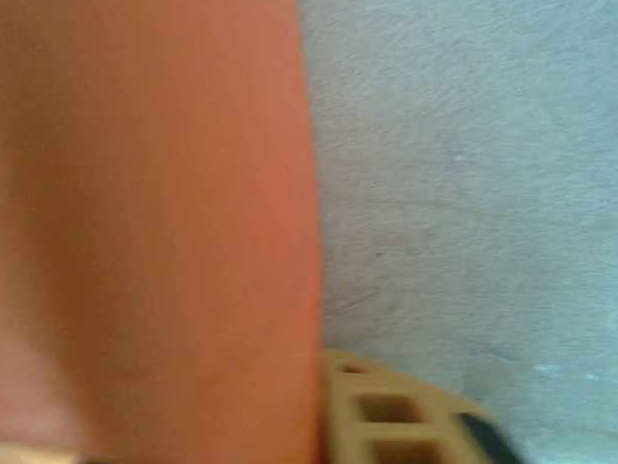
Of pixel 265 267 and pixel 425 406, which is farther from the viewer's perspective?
pixel 265 267

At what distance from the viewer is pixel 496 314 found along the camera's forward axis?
0.08 meters

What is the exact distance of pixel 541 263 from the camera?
80 millimetres

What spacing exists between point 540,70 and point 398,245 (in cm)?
4.3

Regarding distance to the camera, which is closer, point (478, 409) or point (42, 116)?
point (478, 409)

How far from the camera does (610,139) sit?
0.07 metres

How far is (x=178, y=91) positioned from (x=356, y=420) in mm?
74

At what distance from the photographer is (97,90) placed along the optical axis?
8.7 cm

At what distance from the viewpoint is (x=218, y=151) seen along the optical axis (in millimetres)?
86

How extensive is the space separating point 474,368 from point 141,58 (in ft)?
0.33

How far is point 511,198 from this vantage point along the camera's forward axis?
0.08 meters

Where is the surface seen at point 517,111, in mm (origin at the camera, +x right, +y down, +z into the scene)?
(40, -23, 75)

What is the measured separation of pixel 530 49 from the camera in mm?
73

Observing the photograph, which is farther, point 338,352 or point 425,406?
point 338,352

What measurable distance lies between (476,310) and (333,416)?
1.56 inches

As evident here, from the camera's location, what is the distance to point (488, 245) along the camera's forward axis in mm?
81

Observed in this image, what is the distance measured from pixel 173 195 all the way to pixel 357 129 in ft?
0.14

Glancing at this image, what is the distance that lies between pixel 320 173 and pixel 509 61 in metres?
0.04

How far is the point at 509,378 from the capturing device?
0.09m

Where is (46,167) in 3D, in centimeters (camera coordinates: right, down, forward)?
(-6.0, -1.5, 8.9)

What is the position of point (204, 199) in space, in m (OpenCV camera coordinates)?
(-0.023, -0.007, 0.086)
